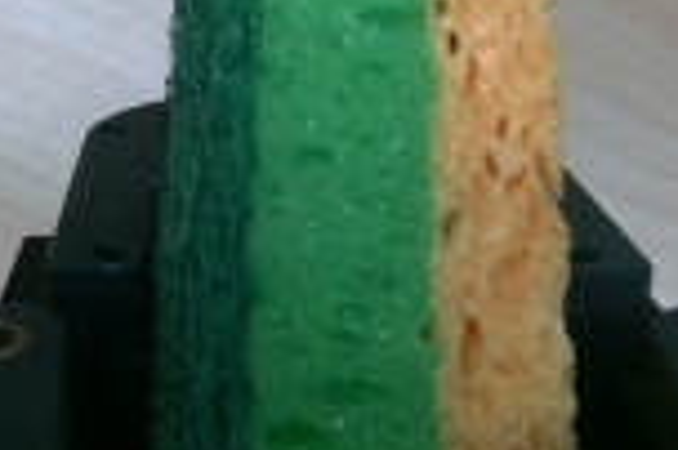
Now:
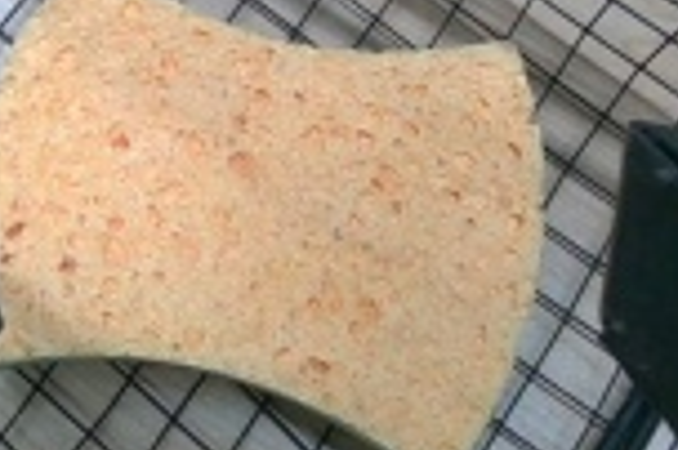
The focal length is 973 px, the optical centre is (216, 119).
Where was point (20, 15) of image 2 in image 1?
out of view
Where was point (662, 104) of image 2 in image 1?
out of view
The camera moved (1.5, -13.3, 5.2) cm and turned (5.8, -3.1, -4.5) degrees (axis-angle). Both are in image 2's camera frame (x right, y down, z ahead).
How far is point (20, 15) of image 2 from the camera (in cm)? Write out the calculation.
Same point in image 1: out of view, so can't triangulate
Depth by eye ~ 21.0 cm
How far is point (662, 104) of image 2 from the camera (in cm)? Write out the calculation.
Same point in image 1: out of view, so can't triangulate
Depth by eye ~ 20.0 cm
